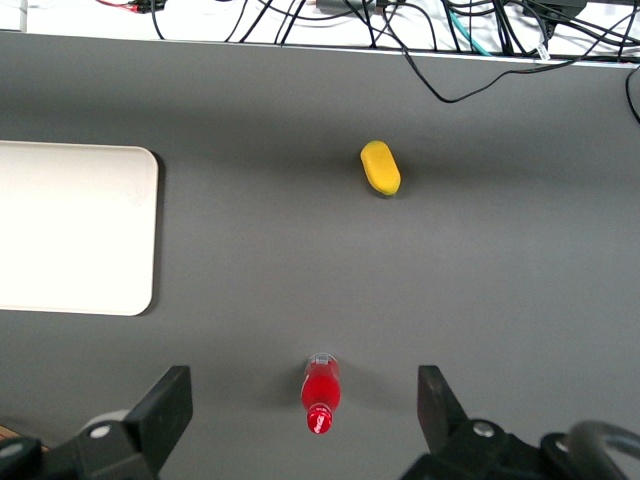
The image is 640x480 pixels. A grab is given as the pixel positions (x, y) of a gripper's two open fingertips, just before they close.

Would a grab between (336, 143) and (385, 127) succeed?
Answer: No

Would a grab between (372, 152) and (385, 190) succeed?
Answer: No

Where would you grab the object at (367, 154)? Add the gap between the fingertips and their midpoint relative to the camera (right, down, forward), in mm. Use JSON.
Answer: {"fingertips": [[359, 179], [397, 163]], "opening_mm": 63, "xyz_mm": [83, -107, 599]}

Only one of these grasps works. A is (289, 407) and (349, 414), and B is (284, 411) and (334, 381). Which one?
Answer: A

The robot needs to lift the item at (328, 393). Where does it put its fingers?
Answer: [[299, 406], [339, 407]]

